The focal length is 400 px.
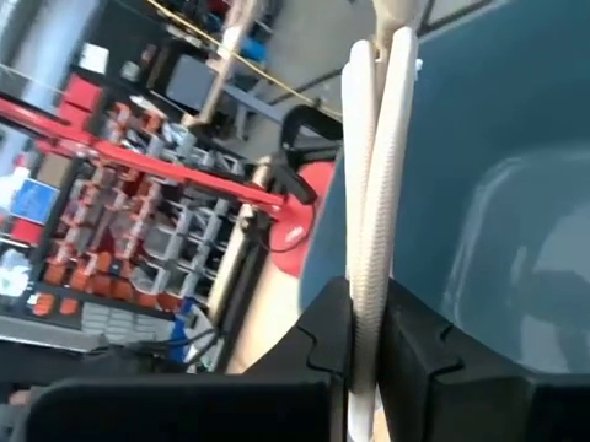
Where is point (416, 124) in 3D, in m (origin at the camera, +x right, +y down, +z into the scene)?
(0.082, -0.065, 0.264)

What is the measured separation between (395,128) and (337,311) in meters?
0.04

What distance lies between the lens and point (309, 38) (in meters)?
3.37

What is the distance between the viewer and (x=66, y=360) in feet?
1.62

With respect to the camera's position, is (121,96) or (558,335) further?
(121,96)

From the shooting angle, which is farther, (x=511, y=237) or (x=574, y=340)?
(x=511, y=237)

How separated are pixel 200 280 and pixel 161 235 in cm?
32.0

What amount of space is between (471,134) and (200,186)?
12.05 inches

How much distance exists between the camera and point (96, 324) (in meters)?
2.47

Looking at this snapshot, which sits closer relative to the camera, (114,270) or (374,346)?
(374,346)

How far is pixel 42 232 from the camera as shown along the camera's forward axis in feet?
6.37

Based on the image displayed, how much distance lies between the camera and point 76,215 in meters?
1.98

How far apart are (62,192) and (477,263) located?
81.65 inches

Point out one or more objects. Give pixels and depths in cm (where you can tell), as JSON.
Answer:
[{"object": "cable", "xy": [371, 184]}, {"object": "bin", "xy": [562, 210], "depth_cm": 23.5}]

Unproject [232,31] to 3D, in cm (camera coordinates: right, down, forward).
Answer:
(-33.0, -101.8, 215.0)

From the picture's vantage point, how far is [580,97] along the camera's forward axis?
0.20 meters

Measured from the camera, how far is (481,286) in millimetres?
266

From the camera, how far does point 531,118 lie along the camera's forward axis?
0.23m
